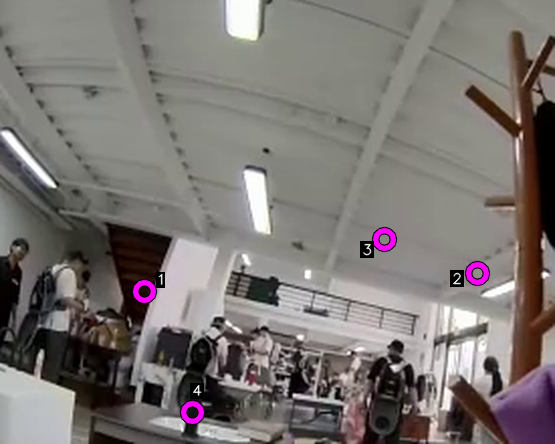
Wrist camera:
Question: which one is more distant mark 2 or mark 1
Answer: Mark 1

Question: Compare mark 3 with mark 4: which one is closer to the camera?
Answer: Mark 4

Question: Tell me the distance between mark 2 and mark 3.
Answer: 4.3 feet

